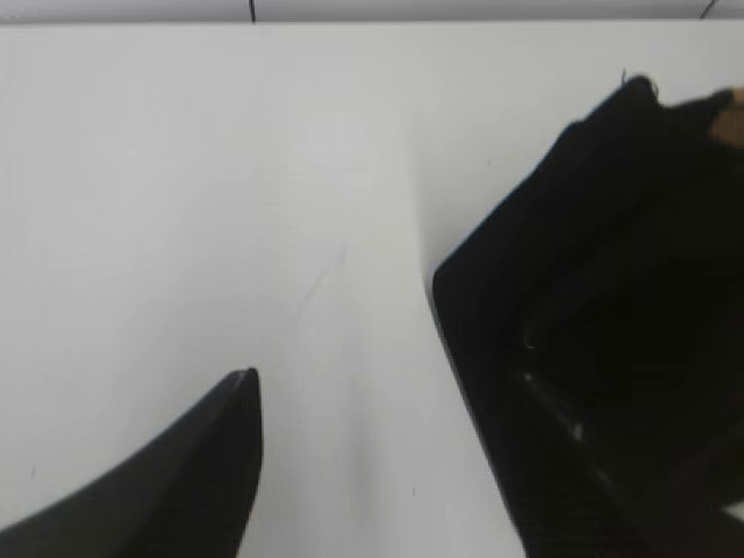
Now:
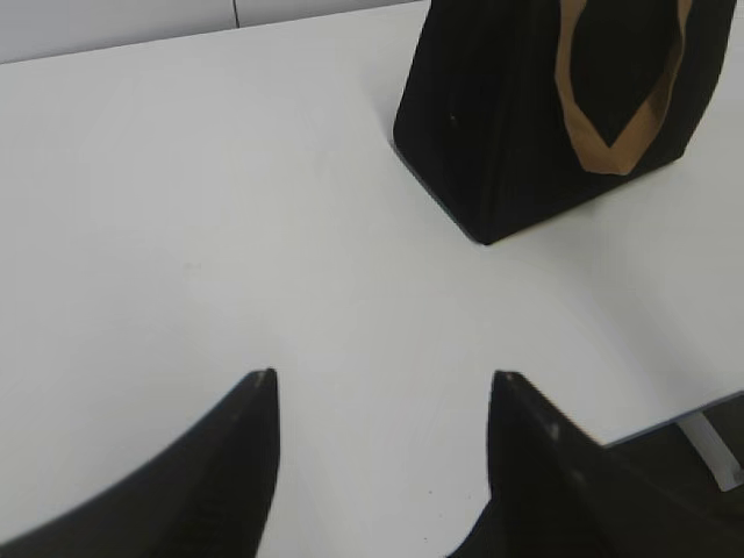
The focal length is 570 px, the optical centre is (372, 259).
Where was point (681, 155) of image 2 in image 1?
out of view
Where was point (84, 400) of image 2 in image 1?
out of view
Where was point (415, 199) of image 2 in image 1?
[434, 416]
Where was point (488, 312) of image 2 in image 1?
out of view
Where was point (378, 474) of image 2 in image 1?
out of view
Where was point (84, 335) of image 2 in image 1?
out of view
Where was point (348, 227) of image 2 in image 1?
[301, 456]
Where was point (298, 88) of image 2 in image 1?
[307, 126]
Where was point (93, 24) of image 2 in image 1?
out of view
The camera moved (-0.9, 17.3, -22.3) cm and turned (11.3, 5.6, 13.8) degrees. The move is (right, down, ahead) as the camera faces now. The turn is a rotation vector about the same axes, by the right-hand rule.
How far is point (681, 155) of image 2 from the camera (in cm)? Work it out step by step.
Match in image 1: out of view, so can't triangulate
Depth by eye ~ 52.2 cm
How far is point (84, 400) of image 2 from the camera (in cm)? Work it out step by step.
Match in image 1: out of view, so can't triangulate
Depth by eye ~ 35.9 cm
